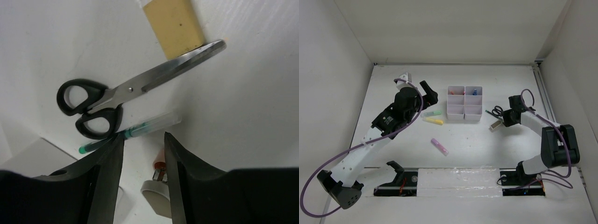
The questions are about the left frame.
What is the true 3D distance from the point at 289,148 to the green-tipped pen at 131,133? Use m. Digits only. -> 0.122
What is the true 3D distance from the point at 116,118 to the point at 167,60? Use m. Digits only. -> 0.073
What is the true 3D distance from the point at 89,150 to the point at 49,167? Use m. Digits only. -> 0.065
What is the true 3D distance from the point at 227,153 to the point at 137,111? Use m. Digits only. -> 0.081
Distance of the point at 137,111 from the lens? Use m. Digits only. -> 0.160
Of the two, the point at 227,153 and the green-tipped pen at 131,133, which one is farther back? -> green-tipped pen at 131,133
